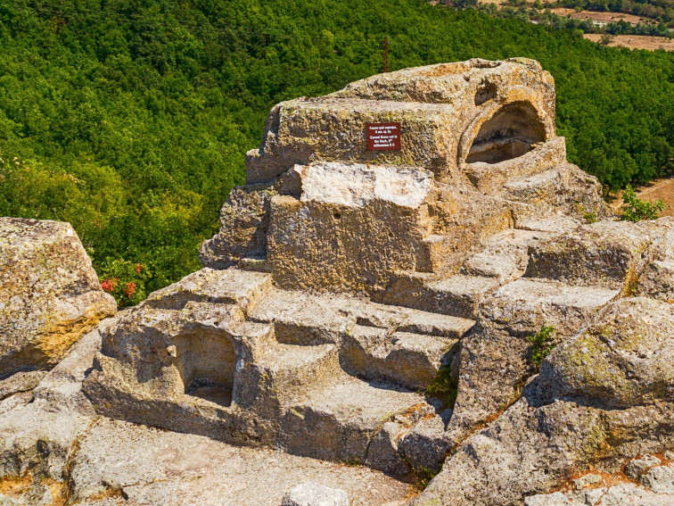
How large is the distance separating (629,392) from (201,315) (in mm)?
6370

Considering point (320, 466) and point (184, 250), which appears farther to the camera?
point (184, 250)

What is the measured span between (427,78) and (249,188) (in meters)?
3.49

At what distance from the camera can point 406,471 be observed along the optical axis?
34.0 feet

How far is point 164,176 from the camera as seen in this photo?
30215mm

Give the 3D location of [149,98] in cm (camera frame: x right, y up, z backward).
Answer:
(-812, 683, -3755)

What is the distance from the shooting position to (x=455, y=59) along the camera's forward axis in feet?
135

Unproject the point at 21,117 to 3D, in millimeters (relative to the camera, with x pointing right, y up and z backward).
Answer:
(-11533, 5075, -32420)

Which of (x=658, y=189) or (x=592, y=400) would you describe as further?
(x=658, y=189)

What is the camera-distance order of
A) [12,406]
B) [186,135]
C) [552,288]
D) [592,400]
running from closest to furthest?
[592,400]
[552,288]
[12,406]
[186,135]

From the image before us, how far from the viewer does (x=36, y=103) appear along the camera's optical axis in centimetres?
3344

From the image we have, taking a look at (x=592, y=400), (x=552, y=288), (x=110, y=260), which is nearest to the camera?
(x=592, y=400)

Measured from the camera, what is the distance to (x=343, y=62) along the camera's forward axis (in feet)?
136

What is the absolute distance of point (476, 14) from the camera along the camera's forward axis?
53897 millimetres

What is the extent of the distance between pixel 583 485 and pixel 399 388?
137 inches

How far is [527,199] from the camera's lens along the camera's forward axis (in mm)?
13857

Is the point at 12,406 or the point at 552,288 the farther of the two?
the point at 12,406

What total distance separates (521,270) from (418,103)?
10.8ft

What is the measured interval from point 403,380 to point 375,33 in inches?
1456

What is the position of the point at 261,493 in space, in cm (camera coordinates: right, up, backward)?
(-92, -306, -1078)

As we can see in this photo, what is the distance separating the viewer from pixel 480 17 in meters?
52.7

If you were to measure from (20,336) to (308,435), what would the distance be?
5653 millimetres

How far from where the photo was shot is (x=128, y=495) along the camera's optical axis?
36.8 ft
